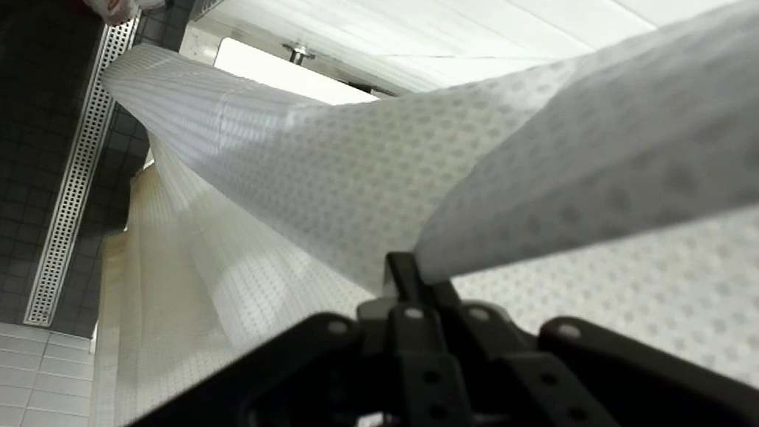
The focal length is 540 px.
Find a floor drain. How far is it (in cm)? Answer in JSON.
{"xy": [78, 174], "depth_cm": 139.8}
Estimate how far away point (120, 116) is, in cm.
138.4
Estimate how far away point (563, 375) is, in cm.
9.7
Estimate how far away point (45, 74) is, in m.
1.301
